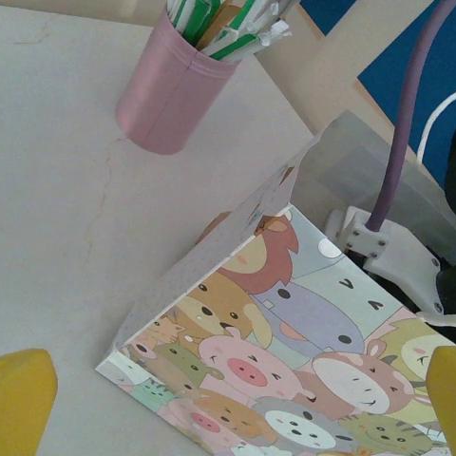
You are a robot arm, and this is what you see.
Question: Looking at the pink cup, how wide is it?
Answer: ~3.9 inches

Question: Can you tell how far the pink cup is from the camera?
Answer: ~16.5 inches

